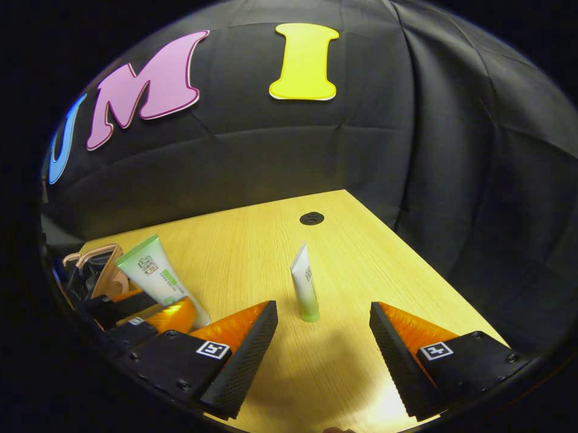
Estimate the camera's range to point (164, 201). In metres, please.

approx. 0.456 m

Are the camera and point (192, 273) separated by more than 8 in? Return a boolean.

true

